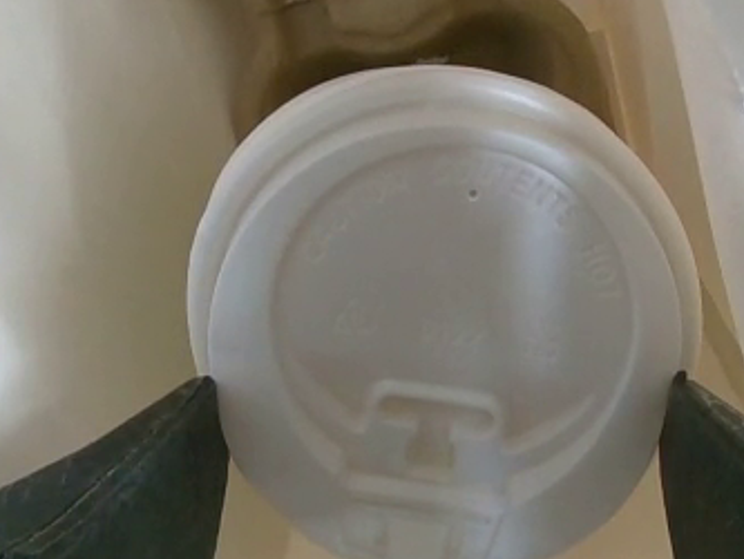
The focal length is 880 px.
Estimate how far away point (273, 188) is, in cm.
13.5
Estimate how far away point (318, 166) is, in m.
0.135
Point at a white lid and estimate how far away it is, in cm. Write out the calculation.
Position in the image: (443, 282)
Edge pixels: (191, 321), (698, 321)
Size in the image = 698 - 191 = 507 px
Real size ≈ 8.2 cm
Distance from the camera = focal length · real size / size in the image = 880 · 8.2 / 507 = 14.2 cm
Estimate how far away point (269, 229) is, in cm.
13.7
